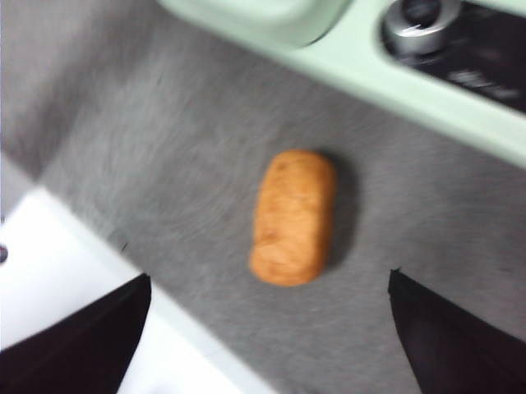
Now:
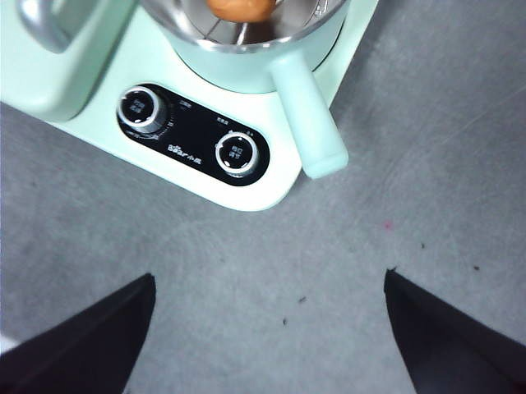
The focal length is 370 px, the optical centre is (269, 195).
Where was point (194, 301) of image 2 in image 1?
hidden
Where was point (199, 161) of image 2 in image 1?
[511, 93]
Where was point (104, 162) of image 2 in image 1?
[330, 117]
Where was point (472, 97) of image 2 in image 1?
out of view
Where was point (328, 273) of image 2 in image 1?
out of view
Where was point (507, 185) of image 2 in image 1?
out of view
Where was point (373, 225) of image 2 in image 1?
out of view
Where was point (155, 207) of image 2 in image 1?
[395, 178]
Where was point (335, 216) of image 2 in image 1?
out of view
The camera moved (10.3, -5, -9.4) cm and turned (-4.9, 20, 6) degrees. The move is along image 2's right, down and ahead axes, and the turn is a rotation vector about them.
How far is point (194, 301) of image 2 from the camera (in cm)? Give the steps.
In image 1: hidden, so can't triangulate
Depth by eye ≈ 35.4 cm
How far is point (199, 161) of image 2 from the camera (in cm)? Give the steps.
In image 1: (511, 93)
Lens distortion: small
Corrected for the turn = (511, 93) rotated by (4.9, -20, -6) degrees = (348, 59)
Shift in x = 348 - 199 = 149 px
Pixels from centre = 348 - 269 = 79 px
Depth = (focal length * move right - pixels from centre * move ahead) / shift = (370 * 10.3 - 79 * (-9.4)) / 149 = (3811 - (-742.6)) / 149 = 4553.6 / 149 = 30.6 cm
